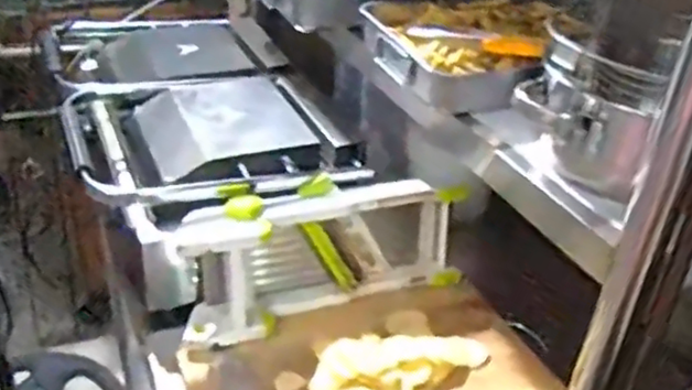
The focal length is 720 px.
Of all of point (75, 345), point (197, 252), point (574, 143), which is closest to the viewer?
point (574, 143)

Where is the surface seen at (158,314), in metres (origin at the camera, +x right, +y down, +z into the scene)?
(-0.236, 0.150, 0.903)

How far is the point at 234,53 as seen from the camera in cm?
111.3

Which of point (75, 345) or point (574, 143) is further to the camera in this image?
point (75, 345)

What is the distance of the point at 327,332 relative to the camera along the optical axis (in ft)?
2.913

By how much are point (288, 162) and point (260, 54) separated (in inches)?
14.01

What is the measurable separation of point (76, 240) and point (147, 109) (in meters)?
0.975

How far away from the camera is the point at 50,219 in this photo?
1.760 metres

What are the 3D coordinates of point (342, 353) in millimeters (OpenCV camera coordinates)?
(-4, 180, 818)

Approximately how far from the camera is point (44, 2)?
4.756ft

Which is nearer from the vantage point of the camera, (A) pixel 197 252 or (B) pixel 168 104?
(A) pixel 197 252

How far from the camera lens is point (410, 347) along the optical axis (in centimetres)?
84.4

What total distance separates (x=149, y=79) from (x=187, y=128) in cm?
14.3

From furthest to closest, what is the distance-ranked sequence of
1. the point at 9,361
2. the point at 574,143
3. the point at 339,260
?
the point at 9,361 > the point at 339,260 > the point at 574,143

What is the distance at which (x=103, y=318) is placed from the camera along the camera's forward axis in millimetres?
1960

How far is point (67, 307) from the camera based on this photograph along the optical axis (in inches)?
74.83

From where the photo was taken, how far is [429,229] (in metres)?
0.948

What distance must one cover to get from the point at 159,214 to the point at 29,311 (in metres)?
1.175

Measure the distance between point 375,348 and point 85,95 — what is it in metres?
0.513

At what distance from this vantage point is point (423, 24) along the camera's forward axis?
2.977 ft

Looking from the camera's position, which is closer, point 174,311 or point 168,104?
point 174,311

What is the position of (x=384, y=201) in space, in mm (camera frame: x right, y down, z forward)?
(47, 7, 888)

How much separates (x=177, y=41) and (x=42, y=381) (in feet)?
3.299
